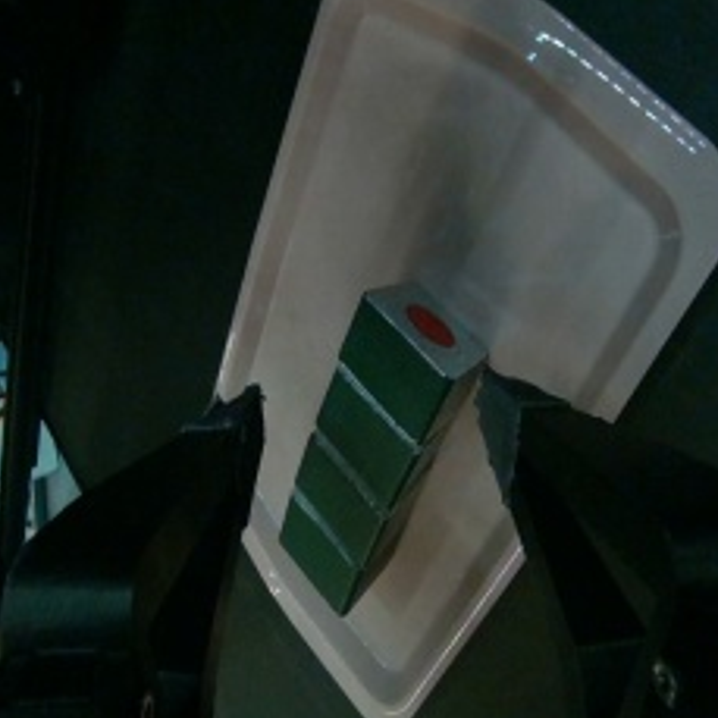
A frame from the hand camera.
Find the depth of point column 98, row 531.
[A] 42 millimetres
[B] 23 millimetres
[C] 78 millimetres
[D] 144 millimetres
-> C
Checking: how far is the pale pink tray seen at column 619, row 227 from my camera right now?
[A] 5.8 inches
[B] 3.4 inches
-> A
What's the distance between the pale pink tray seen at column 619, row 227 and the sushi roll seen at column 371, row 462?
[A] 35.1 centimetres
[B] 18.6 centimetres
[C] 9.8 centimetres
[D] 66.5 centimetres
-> C
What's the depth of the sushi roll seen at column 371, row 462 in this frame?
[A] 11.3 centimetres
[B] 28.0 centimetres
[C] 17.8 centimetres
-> C
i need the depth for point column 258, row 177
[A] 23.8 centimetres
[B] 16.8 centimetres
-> A
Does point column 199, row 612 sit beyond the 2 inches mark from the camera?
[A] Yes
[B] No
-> A
